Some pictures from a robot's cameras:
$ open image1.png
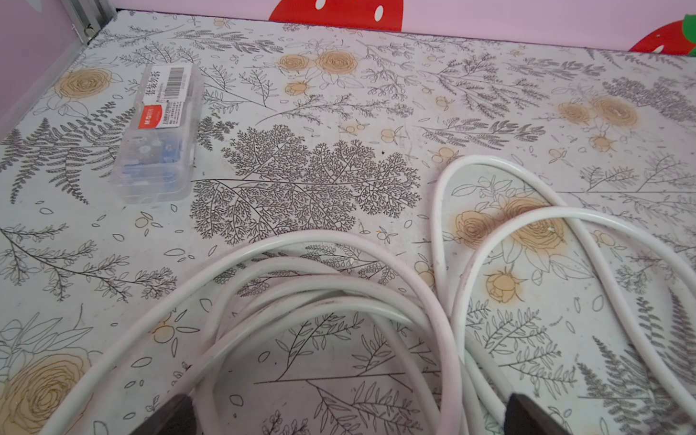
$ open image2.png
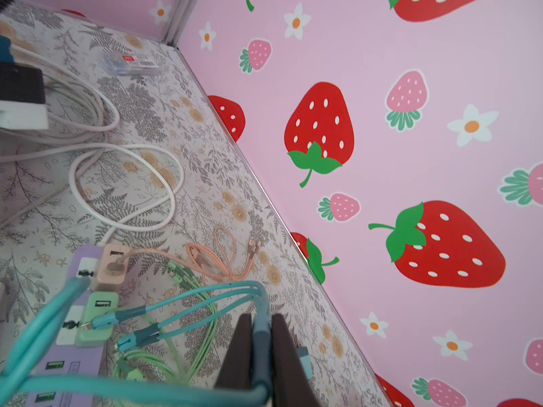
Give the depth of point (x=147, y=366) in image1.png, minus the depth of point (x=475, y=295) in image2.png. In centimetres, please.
-31.2 centimeters

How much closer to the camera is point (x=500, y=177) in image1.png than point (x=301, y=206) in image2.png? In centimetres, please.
36.4 centimeters

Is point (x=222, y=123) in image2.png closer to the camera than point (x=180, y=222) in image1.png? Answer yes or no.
No

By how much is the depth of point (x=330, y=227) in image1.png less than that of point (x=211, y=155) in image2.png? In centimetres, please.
33.2 centimeters

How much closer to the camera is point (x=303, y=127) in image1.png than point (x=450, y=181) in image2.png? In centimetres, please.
18.0 centimeters

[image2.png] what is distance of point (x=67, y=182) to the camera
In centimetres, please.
30.6 centimeters

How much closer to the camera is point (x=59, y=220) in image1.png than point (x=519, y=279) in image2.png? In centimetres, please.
22.8 centimeters

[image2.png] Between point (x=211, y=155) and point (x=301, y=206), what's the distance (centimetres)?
25.6 centimeters

